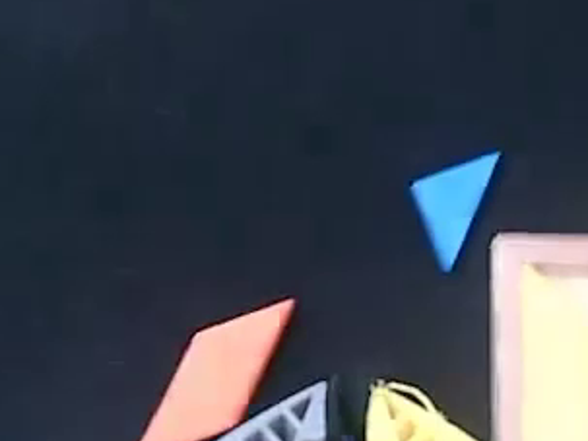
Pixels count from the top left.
(1) Please report the distance between the lens and the spot at pixel x=414, y=280. A rough figure will do.
Solution: Around 318 mm
(2) What's the depth of the small blue triangle located at x=455, y=203 in this frame? A rough figure will do.
Solution: Around 320 mm
(3) please estimate depth for the spot at pixel x=51, y=59
A rough figure will do.
Solution: Around 355 mm
(4) Find the distance between the spot at pixel x=292, y=111 and the camera. A rough figure will do.
Solution: Around 340 mm
(5) Compare the depth of the spot at pixel x=0, y=2 and the spot at pixel x=214, y=383; which is closer to the camera?
Solution: The spot at pixel x=214, y=383
(6) What's the distance to the spot at pixel x=183, y=370 from the camera position? A rough figure will do.
Solution: Around 318 mm
